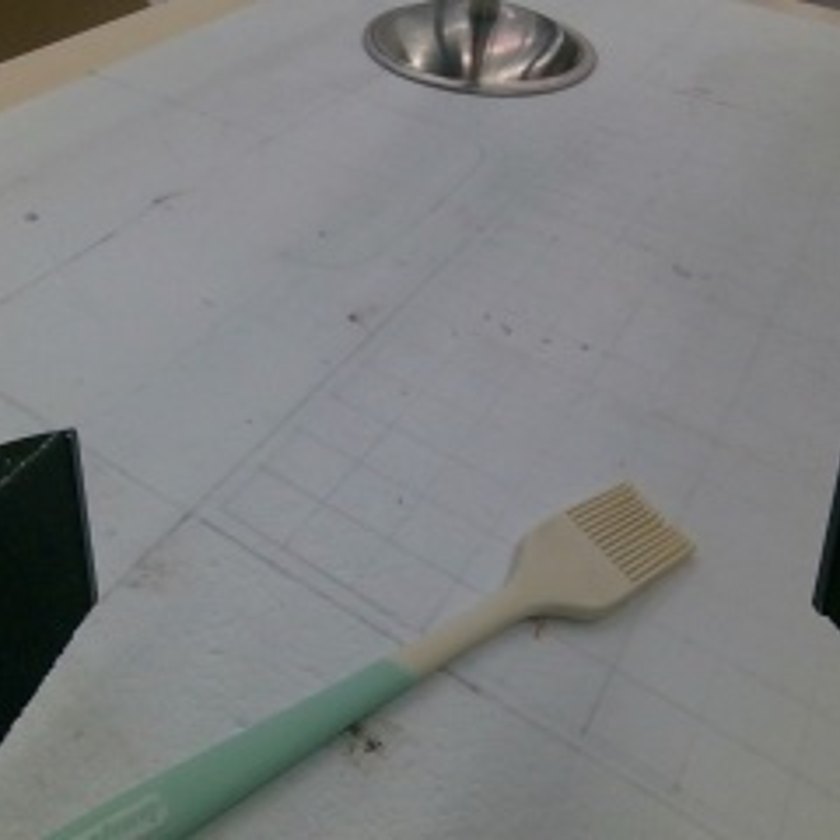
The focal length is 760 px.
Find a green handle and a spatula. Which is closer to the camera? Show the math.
Green handle: pixel (173, 803), depth ≈ 17.2 cm
Spatula: pixel (596, 551), depth ≈ 21.9 cm
Comparison: 17.2 < 21.9
Answer: green handle
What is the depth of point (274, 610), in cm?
20.8
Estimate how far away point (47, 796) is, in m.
0.17
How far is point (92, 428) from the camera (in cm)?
24.9
